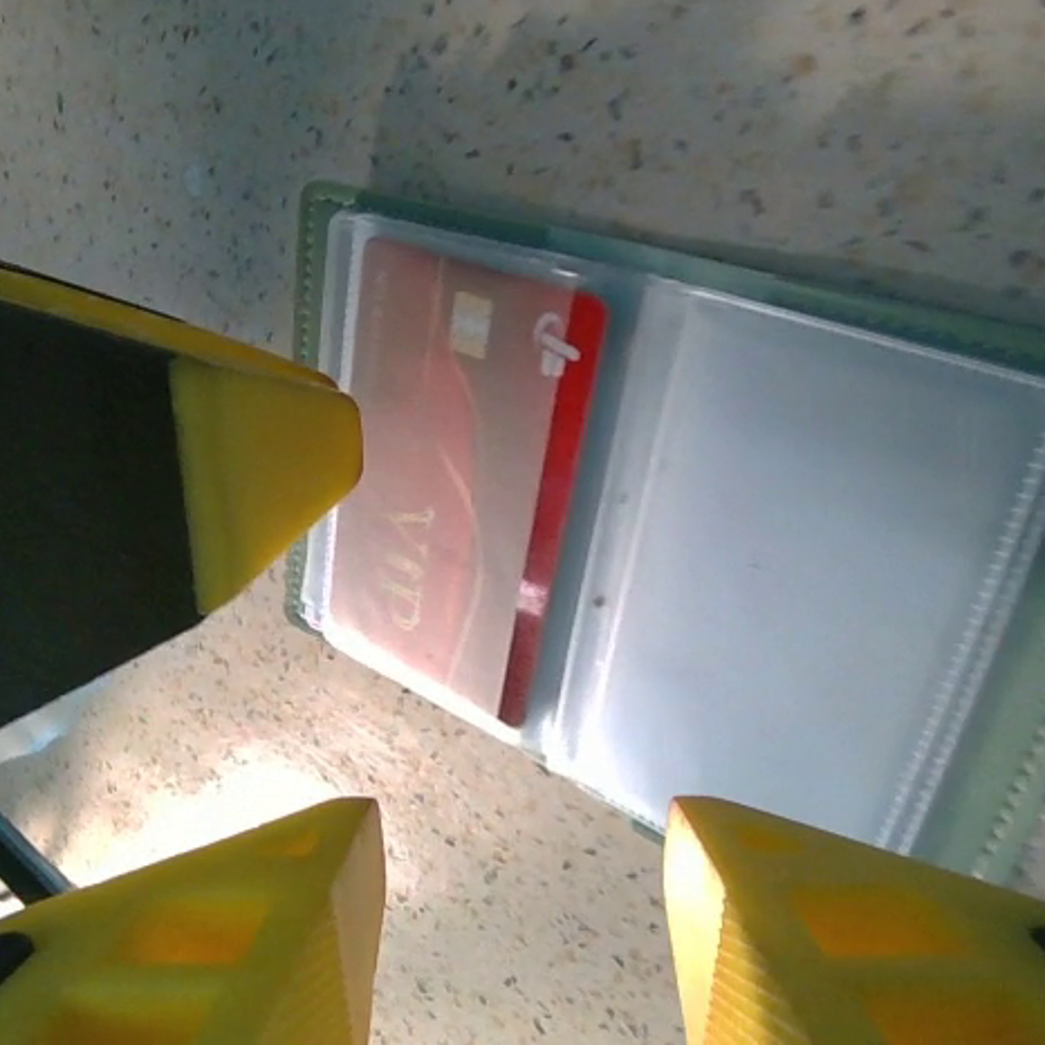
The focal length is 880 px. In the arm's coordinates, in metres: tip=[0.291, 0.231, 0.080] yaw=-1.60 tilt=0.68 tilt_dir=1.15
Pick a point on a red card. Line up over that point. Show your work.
Red card: pixel (469, 359)
Where the gripper would land: (752, 659)
Error right in the image ≈ -0.054 m
Error up in the image ≈ 0.047 m
Image right, in the arm's axes = (cos(yaw), sin(yaw)) = (cos(-1.60), sin(-1.60)) = (-0.029, -1.000)
Image up, in the arm's axes = (-sin(yaw), cos(yaw)) = (1.000, -0.029)
Move = error right * image right + error up * image up = -0.054 * (-0.029, -1.000) + 0.047 * (1.000, -0.029) = (0.049, 0.053) m
Goal = tip + move = (0.291, 0.231) + (0.049, 0.053) = (0.340, 0.284) m
Length of the move = sqrt(0.049^2 + 0.053^2) = 0.072 m
Lined up before moving (within 0.02 m)? 0.072 >= 0.02, so no
